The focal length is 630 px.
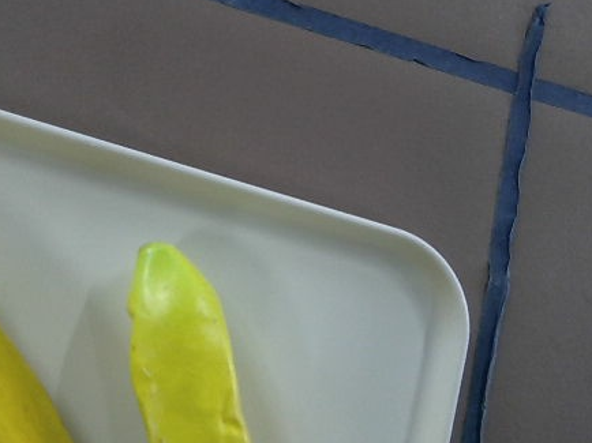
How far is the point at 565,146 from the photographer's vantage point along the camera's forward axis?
0.262 meters

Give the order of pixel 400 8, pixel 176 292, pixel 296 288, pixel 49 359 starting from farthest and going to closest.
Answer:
1. pixel 400 8
2. pixel 296 288
3. pixel 49 359
4. pixel 176 292

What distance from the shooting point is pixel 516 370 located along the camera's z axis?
246 mm

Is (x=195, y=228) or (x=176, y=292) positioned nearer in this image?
(x=176, y=292)

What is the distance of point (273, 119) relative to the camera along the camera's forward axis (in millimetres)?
236

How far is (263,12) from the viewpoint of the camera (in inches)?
9.43

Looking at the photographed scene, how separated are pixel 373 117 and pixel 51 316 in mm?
136

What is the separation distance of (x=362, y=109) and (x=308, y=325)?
3.32 inches

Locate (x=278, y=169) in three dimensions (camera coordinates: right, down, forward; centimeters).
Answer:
(-0.6, -1.9, 23.4)

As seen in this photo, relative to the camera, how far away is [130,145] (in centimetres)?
22.3

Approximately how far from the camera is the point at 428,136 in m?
0.249

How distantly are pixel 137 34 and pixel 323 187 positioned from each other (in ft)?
0.290

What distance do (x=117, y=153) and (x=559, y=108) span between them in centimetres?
18.0

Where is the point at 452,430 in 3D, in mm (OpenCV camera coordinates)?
(57, 77, 238)

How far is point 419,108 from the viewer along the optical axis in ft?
0.818

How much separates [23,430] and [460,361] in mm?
145

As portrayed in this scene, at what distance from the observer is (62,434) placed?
0.613 ft

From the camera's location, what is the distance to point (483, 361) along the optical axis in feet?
0.800

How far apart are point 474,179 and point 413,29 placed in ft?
0.213

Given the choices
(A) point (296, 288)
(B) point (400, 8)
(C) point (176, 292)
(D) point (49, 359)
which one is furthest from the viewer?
(B) point (400, 8)

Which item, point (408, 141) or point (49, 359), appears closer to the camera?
point (49, 359)

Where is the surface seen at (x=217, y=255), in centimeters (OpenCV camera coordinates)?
(-2.8, 1.2, 22.4)

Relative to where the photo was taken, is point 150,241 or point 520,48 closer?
point 150,241
